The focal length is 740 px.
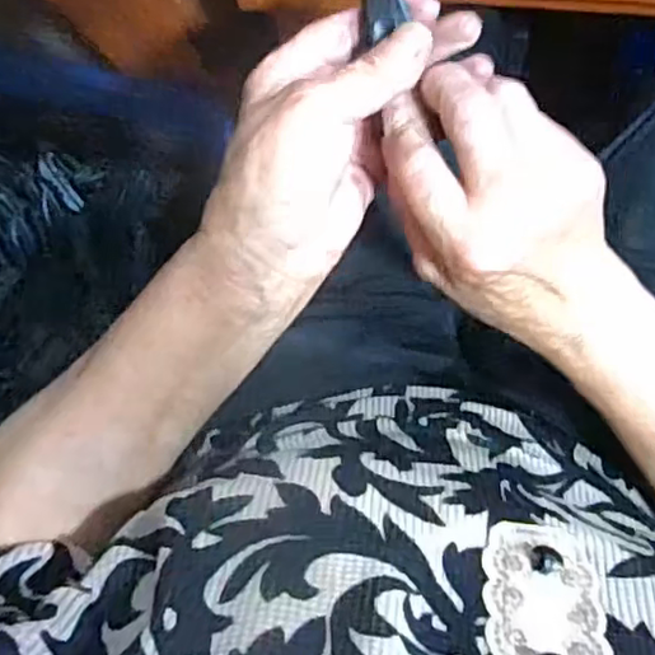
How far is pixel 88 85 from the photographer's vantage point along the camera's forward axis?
756 millimetres

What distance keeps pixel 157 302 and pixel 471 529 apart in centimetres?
15.1

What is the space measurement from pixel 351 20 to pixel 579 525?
23.1cm

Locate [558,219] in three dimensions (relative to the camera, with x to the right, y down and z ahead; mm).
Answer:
(97, -45, 297)

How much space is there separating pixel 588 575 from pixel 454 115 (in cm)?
17.1

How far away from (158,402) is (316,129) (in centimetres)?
13.2

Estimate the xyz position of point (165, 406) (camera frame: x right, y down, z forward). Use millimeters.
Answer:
(-66, 30, 331)

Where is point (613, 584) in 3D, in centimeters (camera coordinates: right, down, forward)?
(9.8, 8.5, 26.1)

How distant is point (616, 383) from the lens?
339mm

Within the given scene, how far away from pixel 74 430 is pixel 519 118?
0.222m

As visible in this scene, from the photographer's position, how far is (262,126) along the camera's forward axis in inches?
11.40

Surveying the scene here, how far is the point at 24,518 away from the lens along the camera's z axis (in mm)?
333

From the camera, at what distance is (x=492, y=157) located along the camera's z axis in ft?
0.918

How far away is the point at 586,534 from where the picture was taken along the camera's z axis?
278mm

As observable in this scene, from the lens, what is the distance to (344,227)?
1.041ft

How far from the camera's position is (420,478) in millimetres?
291

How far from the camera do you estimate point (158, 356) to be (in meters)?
0.320

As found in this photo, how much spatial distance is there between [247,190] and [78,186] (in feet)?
1.844
